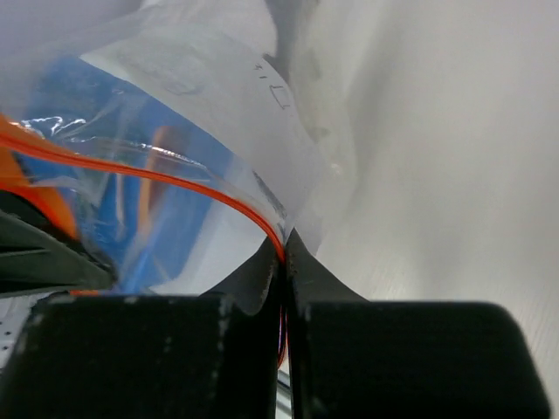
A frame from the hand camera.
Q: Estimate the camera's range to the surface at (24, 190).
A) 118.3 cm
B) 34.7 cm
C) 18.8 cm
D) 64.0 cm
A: C) 18.8 cm
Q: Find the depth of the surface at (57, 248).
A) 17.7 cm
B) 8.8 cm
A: A) 17.7 cm
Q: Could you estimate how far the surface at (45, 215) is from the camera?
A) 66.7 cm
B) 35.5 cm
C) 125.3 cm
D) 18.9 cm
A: D) 18.9 cm
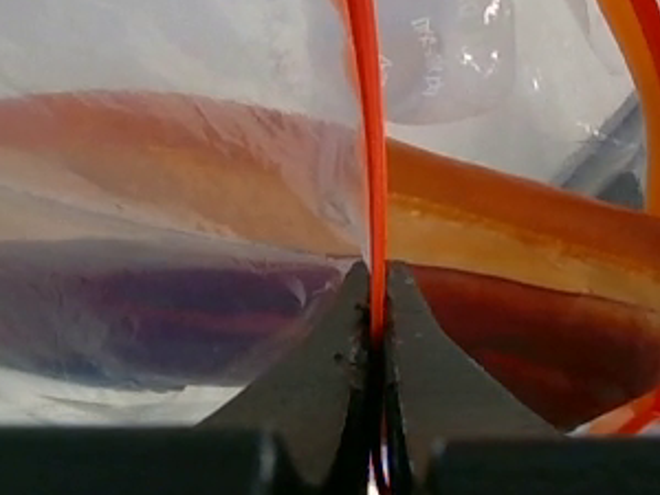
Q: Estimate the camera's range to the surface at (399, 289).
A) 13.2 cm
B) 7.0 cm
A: A) 13.2 cm
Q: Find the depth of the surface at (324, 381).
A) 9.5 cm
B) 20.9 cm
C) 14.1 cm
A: A) 9.5 cm
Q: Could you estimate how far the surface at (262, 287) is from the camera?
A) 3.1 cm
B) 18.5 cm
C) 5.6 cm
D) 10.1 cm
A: B) 18.5 cm
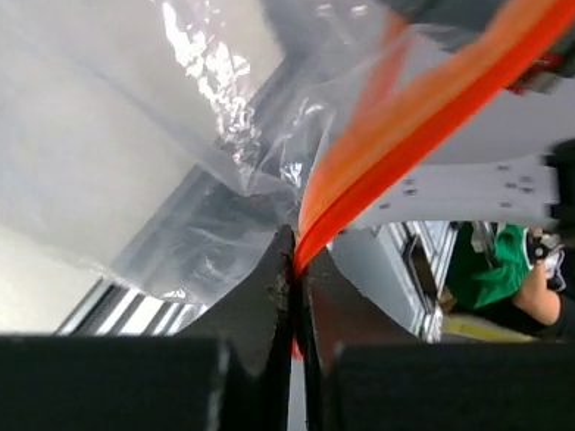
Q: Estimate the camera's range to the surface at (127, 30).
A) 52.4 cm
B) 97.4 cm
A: A) 52.4 cm
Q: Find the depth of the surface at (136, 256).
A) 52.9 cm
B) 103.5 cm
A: A) 52.9 cm
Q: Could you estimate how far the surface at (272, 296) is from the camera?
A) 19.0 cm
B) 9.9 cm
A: B) 9.9 cm
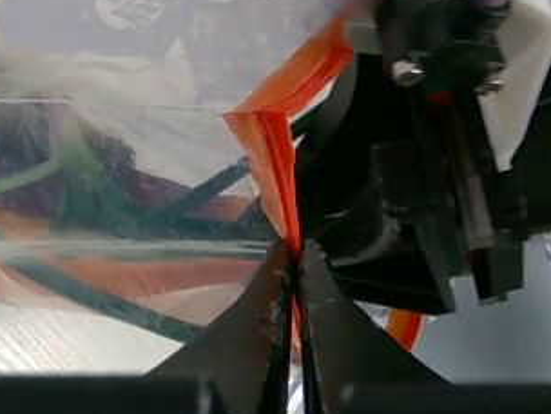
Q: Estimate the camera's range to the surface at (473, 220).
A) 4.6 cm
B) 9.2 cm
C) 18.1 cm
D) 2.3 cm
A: C) 18.1 cm
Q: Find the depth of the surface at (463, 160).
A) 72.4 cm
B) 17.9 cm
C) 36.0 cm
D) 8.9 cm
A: B) 17.9 cm
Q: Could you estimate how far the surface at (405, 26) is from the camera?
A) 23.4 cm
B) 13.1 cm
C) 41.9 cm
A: B) 13.1 cm
